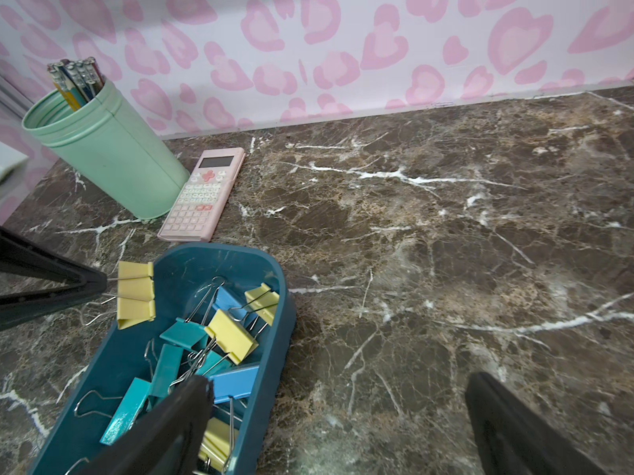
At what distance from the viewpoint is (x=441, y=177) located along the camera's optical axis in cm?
33.0

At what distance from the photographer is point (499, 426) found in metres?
0.074

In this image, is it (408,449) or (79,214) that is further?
(79,214)

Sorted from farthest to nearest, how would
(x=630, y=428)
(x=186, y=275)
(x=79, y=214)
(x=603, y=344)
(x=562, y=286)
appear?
(x=79, y=214) > (x=186, y=275) > (x=562, y=286) > (x=603, y=344) > (x=630, y=428)

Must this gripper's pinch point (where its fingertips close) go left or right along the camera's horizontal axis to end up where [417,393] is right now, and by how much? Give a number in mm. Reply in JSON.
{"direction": "right", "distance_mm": 80}

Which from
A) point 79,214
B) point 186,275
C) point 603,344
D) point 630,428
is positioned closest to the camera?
point 630,428

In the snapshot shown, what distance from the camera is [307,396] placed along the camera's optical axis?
9.79 inches

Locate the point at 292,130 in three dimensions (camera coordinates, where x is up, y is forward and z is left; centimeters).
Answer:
(17.0, 46.1, 4.0)

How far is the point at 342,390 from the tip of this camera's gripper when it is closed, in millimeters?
168

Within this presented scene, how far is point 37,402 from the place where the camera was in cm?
32.6

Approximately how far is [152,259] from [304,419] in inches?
11.65

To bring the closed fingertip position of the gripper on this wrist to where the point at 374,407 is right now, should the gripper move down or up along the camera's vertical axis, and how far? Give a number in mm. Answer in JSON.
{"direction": "down", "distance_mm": 87}

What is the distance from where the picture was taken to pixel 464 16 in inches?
13.49

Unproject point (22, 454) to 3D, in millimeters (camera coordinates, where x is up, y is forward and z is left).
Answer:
(-211, 299, 306)

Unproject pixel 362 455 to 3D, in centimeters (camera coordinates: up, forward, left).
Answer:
(-16.6, 21.4, -3.8)

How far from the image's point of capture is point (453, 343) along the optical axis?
0.235 metres

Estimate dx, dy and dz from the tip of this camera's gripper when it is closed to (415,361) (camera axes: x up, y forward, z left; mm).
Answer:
(-55, 142, -83)

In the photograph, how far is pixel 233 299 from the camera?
300mm

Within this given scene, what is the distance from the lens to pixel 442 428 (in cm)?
20.8

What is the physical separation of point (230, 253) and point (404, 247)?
18.9cm

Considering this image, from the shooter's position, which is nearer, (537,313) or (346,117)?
(537,313)

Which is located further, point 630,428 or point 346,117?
point 346,117

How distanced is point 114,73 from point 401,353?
0.637 m

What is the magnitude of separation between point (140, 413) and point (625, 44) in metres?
0.701

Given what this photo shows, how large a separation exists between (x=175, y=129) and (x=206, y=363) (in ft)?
1.601

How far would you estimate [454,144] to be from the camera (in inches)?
13.84

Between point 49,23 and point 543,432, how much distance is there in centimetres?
72.3
